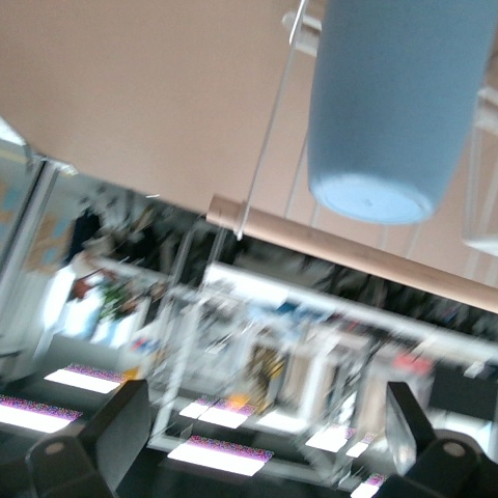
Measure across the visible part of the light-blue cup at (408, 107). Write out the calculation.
True size ~ 6.3 cm
Edge pixels: (311, 92), (473, 117)
Size in the image = sqrt((473 - 311)**2 + (117 - 92)**2) = 164 px
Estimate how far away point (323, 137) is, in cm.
15.2
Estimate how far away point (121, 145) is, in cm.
63.0
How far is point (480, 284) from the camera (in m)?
0.224
